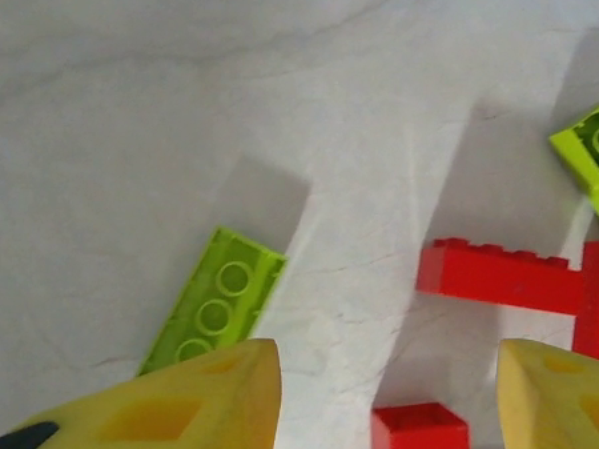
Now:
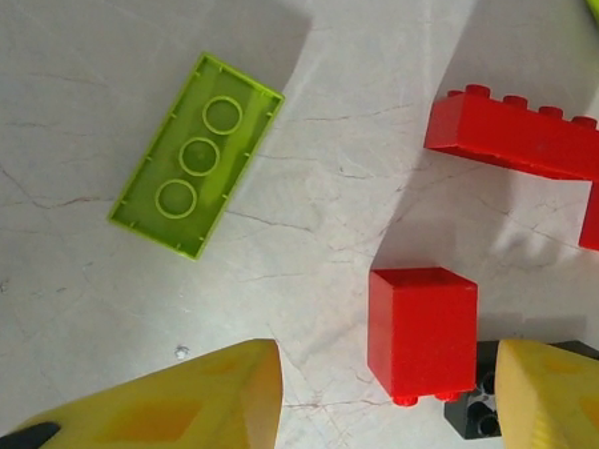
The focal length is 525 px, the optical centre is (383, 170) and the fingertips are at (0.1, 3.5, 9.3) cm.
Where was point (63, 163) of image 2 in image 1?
[96, 328]
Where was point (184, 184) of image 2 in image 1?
[201, 343]
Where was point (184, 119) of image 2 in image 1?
[201, 284]
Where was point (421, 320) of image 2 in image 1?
out of view
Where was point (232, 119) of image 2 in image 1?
[242, 281]
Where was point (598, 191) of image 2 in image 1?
[581, 319]
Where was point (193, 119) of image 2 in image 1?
[209, 283]
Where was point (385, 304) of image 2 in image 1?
[385, 445]
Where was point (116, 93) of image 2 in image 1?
[144, 263]
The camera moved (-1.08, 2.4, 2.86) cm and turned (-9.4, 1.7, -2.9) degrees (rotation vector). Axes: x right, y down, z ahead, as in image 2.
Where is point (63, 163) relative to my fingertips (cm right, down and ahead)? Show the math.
In image 1: (96, 328)
Lens distortion: small
Corrected for the turn = (96, 328) rotated by (9.4, -1.7, 2.9) degrees = (80, 225)
Parallax in y = 225 − 163 = 62 px
Pixels from centre = 225 − 170 = 55 px
Depth = (focal length × move down − pixels from centre × move ahead) / parallax = (525 × 2.4 − 55 × 2.86) / 62 = (1260 − 157.3) / 62 = 1102.7 / 62 = 17.8 cm
Right of the camera = (x − centre x) × depth / focal length = (63 − 383) × 17.8 / 525 = -10.8 cm
Down from the camera = (y − centre y) × depth / focal length = (163 − 170) × 17.8 / 525 = -0.2 cm
Offset = (right, down, depth) − fingertips = (-10.8, -0.2, 17.8) − (0.1, 3.5, 9.3) = (-10.9, -3.7, 8.5) cm
Would closing now pinch that exact spot? no
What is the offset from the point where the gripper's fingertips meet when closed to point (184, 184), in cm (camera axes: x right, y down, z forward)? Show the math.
In image 1: (201, 343)
Lens distortion: small
Corrected for the turn = (201, 343) rotated by (9.4, -1.7, 2.9) degrees = (184, 244)
Parallax in y = 244 − 184 = 60 px
Pixels from centre = 244 − 170 = 74 px
Depth = (focal length × move down − pixels from centre × move ahead) / parallax = (525 × 2.4 − 74 × 2.86) / 60 = (1260 − 211.64) / 60 = 1048.36 / 60 = 17.5 cm
Right of the camera = (x − centre x) × depth / focal length = (184 − 383) × 17.5 / 525 = -6.6 cm
Down from the camera = (y − centre y) × depth / focal length = (184 − 170) × 17.5 / 525 = 0.5 cm
Offset = (right, down, depth) − fingertips = (-6.6, 0.5, 17.5) − (0.1, 3.5, 9.3) = (-6.7, -3.0, 8.2) cm
Would closing now pinch that exact spot? no
